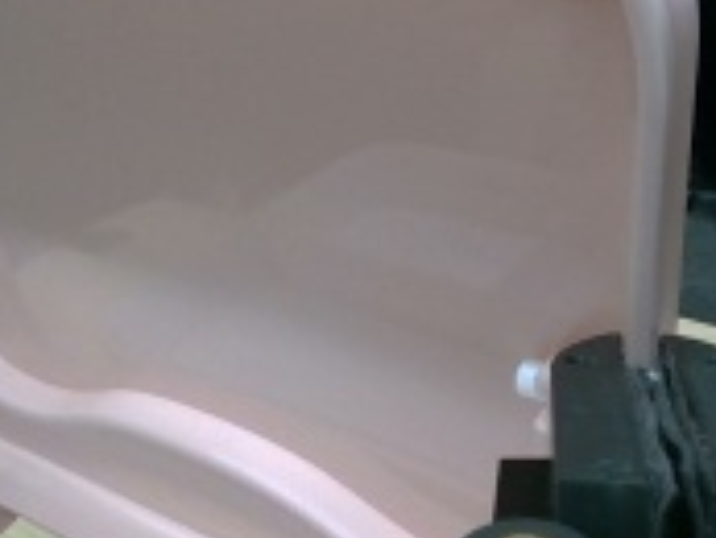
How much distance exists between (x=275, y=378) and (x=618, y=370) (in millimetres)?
108

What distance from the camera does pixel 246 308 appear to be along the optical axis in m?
0.196

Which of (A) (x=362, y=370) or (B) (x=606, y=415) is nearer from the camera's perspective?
(B) (x=606, y=415)

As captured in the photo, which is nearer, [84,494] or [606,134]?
[606,134]

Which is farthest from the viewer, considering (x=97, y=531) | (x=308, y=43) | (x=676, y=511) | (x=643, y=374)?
(x=97, y=531)

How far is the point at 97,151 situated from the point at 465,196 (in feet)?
0.299

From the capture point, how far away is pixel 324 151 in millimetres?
167

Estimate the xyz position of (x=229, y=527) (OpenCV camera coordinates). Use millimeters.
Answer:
(-28, 58, 208)

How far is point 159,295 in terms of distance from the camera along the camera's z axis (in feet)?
0.690

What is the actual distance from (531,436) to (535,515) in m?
0.077

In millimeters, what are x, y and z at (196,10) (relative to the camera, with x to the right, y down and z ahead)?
(-26, -44, 170)

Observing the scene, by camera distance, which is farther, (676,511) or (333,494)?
(333,494)

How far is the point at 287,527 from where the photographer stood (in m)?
0.194

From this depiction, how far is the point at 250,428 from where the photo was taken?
0.208 m

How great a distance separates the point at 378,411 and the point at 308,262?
32 mm

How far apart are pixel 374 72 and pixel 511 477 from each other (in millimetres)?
76

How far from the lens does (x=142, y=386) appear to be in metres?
0.227

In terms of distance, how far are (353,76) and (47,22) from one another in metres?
0.076

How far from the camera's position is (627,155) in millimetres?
112

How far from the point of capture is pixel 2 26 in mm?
203

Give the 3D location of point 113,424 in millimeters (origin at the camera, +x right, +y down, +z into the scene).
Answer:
(-54, 36, 220)

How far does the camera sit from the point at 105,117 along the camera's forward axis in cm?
19.8

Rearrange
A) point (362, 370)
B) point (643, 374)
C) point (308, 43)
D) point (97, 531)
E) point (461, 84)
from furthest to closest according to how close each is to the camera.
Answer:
point (97, 531)
point (362, 370)
point (308, 43)
point (461, 84)
point (643, 374)
